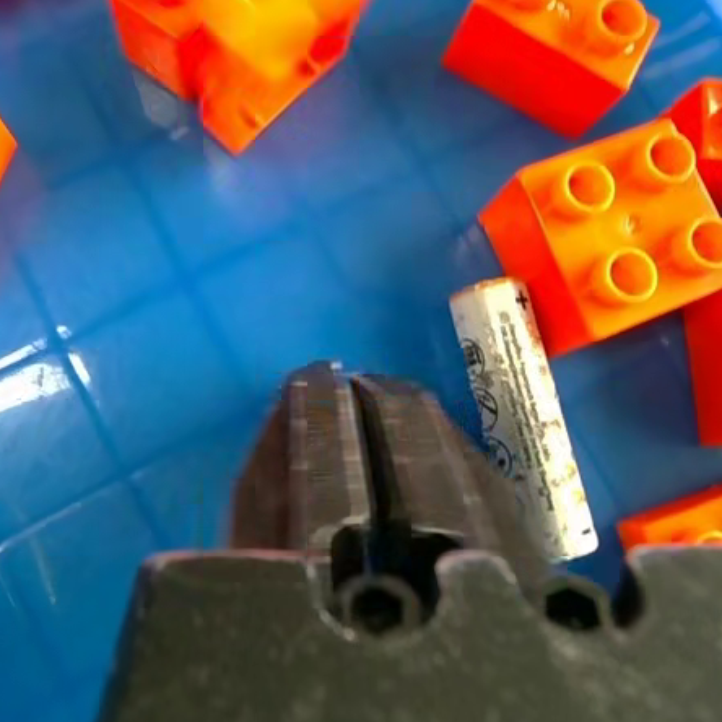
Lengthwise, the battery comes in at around 2 inches.
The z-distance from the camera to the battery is 4 inches.
